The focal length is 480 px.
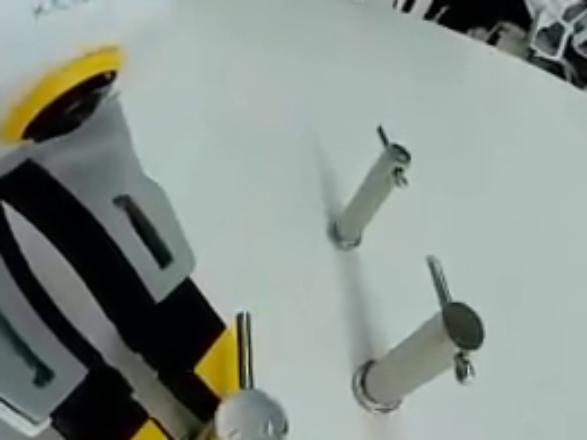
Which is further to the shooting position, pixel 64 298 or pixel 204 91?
pixel 204 91

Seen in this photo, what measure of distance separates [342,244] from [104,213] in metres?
0.143

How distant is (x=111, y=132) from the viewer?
0.136 m

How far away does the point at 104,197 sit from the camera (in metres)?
0.134

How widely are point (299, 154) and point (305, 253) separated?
7.2 centimetres

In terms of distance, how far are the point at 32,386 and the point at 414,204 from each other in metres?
0.244

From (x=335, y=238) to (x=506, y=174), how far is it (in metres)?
0.200

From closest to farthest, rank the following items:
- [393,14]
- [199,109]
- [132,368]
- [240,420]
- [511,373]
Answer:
[240,420]
[132,368]
[511,373]
[199,109]
[393,14]

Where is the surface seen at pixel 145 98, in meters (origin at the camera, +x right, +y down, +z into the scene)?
(-0.087, -0.075, 0.272)

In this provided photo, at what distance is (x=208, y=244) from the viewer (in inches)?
8.71

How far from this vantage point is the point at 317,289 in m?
0.227

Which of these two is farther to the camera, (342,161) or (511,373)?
(342,161)

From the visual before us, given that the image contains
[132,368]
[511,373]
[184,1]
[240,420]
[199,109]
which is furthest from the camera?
[184,1]

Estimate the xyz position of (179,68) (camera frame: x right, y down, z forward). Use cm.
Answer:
(-7.3, -10.3, 30.2)

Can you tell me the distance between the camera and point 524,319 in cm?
27.1

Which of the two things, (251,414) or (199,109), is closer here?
(251,414)

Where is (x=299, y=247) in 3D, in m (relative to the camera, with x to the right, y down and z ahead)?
(0.003, 0.014, 0.240)

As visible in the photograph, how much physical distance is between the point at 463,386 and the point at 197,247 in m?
0.151

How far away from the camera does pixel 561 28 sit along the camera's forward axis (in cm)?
203.1

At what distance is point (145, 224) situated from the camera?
14.3cm

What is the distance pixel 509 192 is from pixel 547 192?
61mm

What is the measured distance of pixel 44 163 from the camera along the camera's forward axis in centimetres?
11.9

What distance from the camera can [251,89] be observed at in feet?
1.024
